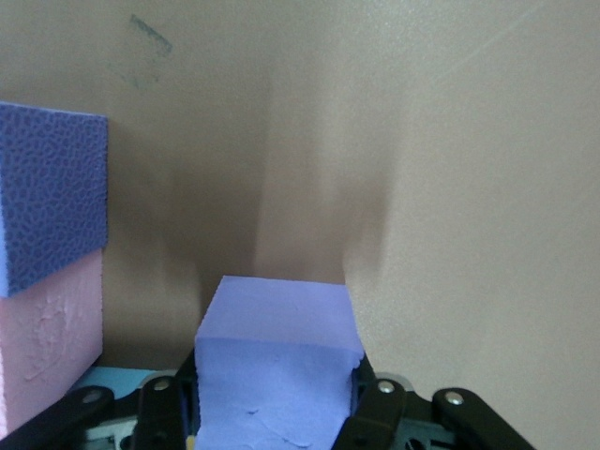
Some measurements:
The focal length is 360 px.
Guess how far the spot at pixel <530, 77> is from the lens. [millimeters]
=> Somewhere near 155 mm.
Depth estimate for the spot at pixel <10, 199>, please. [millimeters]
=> Roughly 111 mm.
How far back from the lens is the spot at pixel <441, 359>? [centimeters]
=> 18.7 cm.
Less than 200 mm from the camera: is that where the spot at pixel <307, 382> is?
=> yes
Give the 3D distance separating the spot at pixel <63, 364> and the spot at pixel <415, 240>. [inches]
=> I get 6.5 in.
